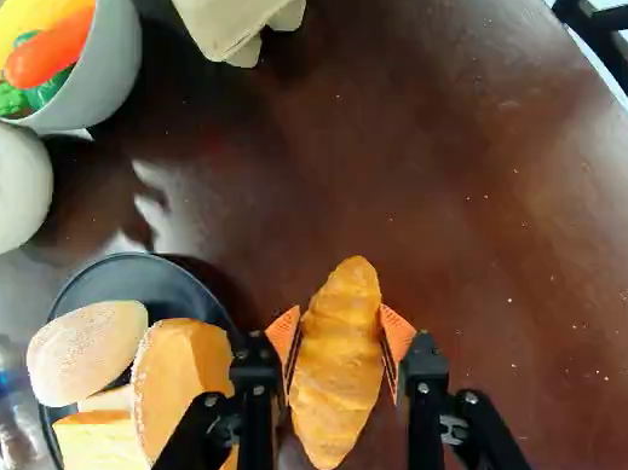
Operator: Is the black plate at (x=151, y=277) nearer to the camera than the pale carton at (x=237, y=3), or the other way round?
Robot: pale carton
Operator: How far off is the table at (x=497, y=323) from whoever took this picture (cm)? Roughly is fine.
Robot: 19
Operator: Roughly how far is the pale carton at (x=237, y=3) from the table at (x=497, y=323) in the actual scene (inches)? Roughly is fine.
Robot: 11
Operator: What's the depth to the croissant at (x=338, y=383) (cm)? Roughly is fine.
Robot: 17
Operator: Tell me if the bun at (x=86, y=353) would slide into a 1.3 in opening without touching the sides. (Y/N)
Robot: N
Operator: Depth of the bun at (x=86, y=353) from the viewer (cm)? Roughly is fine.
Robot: 22
